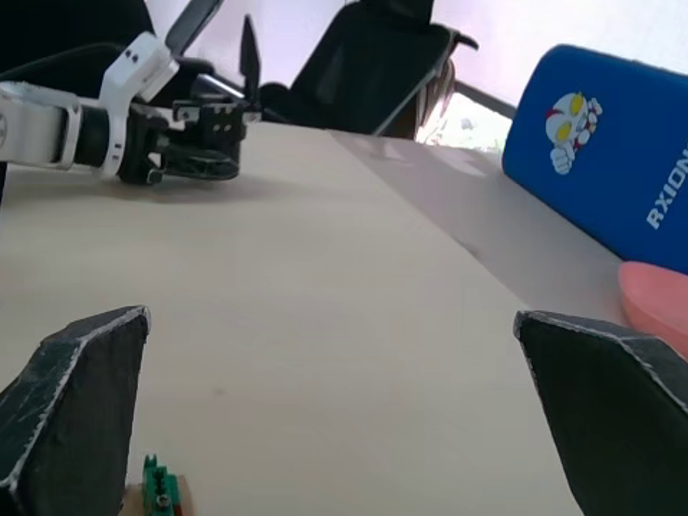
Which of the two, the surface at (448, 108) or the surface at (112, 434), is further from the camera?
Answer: the surface at (448, 108)
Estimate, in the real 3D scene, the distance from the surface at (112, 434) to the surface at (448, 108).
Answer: approx. 1376 mm
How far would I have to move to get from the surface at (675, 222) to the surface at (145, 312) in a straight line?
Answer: approx. 595 mm
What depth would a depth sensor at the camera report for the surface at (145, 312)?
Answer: approx. 105 mm
